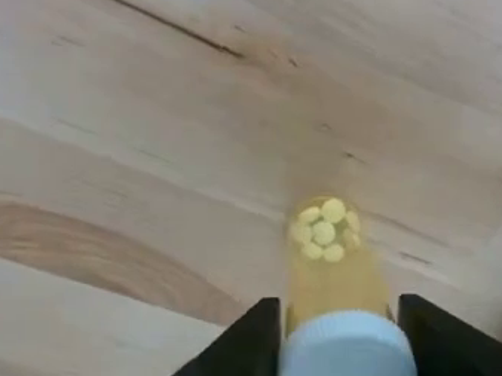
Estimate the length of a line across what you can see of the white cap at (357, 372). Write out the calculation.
Actual span ≈ 2.5 cm
Edges: (279, 372), (416, 372)
Apparent span = 416 - 279 = 137 px
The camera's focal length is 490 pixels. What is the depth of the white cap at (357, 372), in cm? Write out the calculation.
Distance = focal length × actual span / apparent span = 490 × 2.5 / 137 = 8.9 cm
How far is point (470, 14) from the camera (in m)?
0.113
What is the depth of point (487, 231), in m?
0.145
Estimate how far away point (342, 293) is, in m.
0.101
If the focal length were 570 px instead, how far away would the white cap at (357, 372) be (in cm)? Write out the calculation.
Distance = focal length × actual span / apparent span = 570 × 2.5 / 137 = 10.4 cm
